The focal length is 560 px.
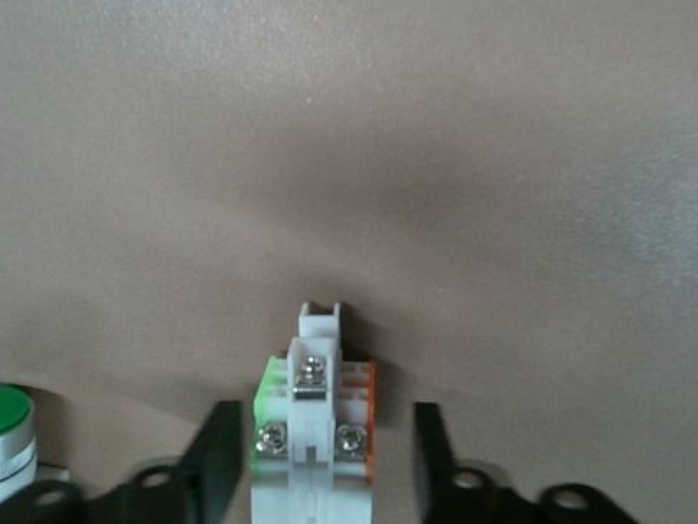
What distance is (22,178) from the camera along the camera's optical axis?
152mm

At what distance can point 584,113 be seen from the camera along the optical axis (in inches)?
5.62

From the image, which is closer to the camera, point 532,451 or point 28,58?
point 28,58

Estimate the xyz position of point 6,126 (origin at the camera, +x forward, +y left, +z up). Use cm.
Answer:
(14.8, 9.1, 3.6)

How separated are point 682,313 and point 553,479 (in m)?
0.065

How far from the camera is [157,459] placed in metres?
0.178

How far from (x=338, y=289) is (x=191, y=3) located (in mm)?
84

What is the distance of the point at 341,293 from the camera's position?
0.524 feet

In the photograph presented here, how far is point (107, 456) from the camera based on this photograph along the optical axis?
0.585 ft

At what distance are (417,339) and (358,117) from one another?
65 millimetres

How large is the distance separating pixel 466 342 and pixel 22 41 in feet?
0.473

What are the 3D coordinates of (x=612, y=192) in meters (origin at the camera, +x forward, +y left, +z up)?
(0.149, -0.071, 0.019)

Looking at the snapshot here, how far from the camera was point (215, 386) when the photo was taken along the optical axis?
0.170m

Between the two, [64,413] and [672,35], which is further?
[64,413]

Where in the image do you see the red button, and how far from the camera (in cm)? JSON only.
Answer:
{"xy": [313, 443], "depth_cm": 13.5}

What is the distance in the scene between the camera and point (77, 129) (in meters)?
0.148

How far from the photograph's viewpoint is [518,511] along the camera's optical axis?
0.114 metres
